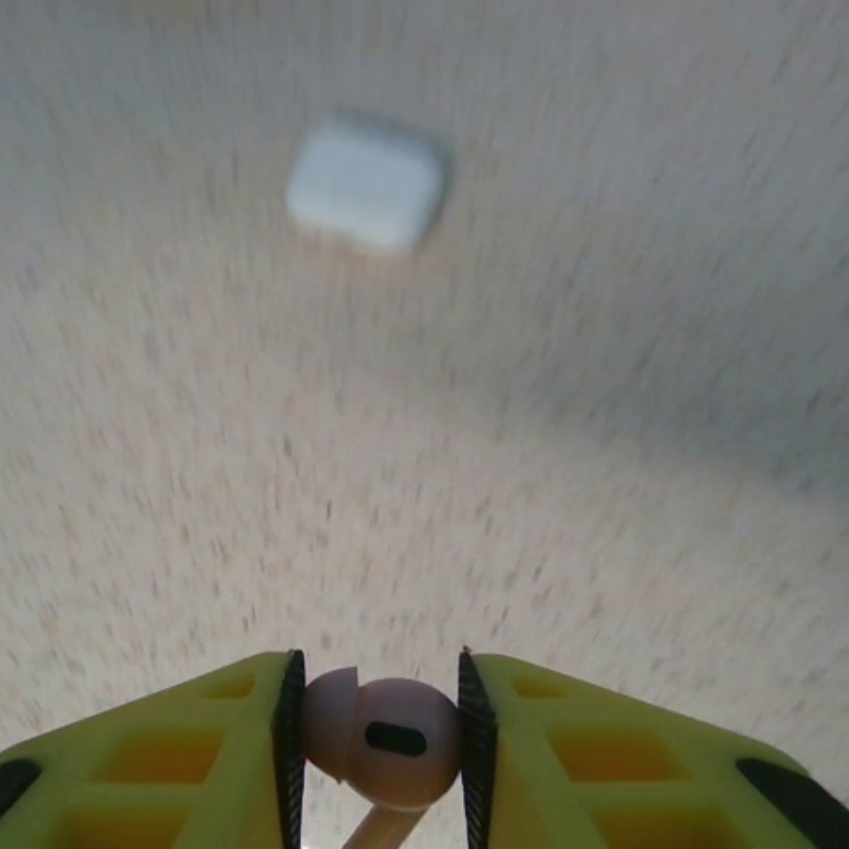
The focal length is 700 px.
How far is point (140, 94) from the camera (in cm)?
30.5
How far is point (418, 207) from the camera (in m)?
0.260
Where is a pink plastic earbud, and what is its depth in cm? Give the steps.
Pixel: (382, 734)
Edges: (308, 757), (458, 757)
Size in the image = 458 - 308 = 150 px
Real size: about 1.9 cm
Distance = focal length * real size / size in the image = 700 * 1.9 / 150 = 8.9 cm
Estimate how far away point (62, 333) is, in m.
0.289
